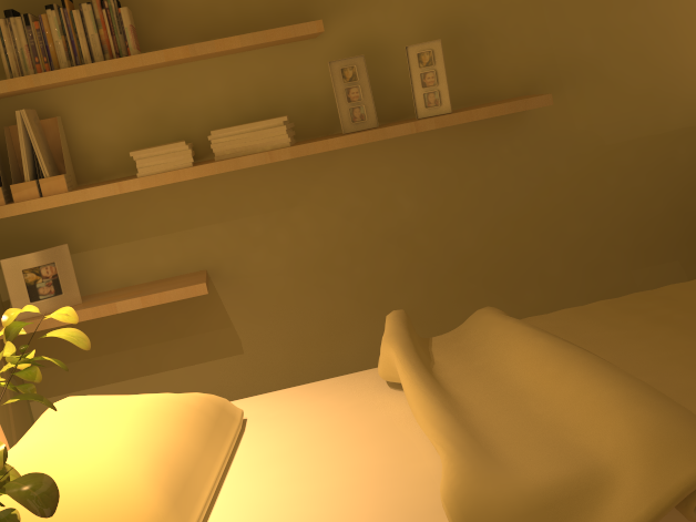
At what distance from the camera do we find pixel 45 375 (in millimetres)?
3694

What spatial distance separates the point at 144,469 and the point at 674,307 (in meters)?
1.41

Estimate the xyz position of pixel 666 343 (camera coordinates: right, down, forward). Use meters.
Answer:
(0.73, 0.19, 2.25)

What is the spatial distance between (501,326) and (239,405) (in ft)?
2.33

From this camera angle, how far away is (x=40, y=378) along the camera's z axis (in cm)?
155

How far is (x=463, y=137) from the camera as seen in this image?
3.77 meters

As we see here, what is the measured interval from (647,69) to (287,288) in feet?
5.40

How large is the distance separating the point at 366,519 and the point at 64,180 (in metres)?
2.01

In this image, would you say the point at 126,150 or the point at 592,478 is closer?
the point at 592,478

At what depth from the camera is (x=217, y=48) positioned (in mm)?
3312

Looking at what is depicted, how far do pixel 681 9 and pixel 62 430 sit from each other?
2.91 meters

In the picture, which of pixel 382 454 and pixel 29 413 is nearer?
pixel 382 454

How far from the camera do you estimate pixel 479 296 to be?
387 cm

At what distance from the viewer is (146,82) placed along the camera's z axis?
3.59m

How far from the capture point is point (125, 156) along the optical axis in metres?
3.62

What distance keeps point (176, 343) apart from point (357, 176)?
3.06 feet

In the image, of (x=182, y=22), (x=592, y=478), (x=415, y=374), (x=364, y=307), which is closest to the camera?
(x=592, y=478)

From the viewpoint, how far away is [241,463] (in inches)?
84.2

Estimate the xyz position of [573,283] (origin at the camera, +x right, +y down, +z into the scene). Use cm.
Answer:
(90, 9, 392)

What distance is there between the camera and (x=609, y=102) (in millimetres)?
3826

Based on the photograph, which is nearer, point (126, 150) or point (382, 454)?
point (382, 454)

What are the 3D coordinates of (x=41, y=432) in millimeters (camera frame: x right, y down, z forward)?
(-635, 356, 2046)

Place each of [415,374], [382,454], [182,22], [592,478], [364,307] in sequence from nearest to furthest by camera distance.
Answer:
[592,478] < [382,454] < [415,374] < [182,22] < [364,307]
